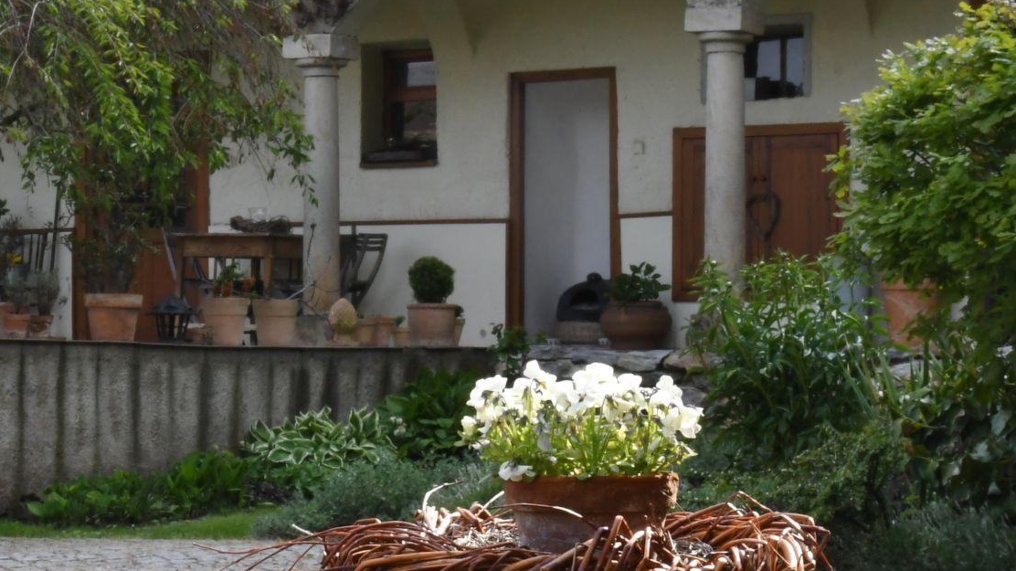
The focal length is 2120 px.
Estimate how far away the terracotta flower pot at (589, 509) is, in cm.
262.3
